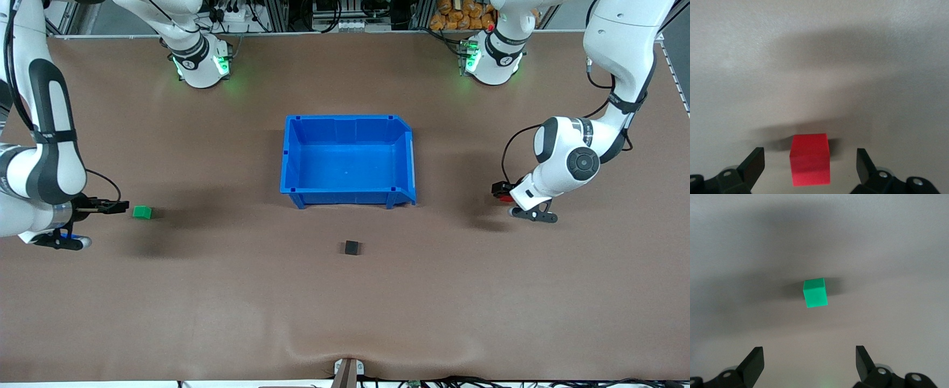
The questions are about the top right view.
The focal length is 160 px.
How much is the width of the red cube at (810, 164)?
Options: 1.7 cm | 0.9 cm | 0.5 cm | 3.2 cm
3.2 cm
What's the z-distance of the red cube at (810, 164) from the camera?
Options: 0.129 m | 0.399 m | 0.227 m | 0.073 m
0.129 m
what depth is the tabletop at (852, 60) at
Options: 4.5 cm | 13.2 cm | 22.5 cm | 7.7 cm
13.2 cm
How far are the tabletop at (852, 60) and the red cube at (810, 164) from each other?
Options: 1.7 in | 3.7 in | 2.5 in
3.7 in
